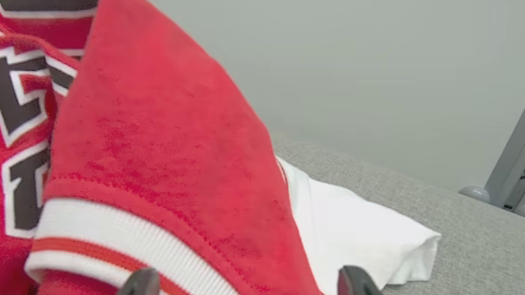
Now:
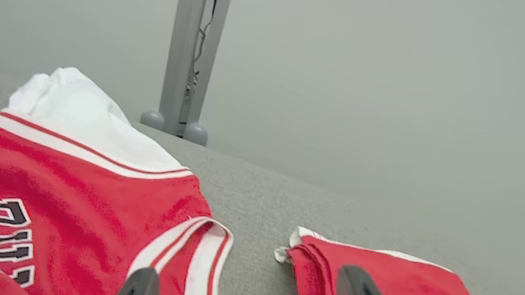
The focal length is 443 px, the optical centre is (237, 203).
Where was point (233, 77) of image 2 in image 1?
out of view
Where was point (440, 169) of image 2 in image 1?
out of view
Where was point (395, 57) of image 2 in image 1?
out of view
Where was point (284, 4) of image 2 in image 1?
out of view
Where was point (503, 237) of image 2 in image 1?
out of view
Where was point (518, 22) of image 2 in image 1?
out of view
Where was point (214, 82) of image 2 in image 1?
out of view
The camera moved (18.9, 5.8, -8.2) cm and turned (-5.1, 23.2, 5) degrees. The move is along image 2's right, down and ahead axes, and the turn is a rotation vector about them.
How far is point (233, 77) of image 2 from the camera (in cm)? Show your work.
In image 1: out of view, so can't triangulate
Estimated depth ≈ 66.6 cm
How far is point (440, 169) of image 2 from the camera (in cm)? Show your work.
In image 1: out of view, so can't triangulate
Estimated depth ≈ 67.5 cm
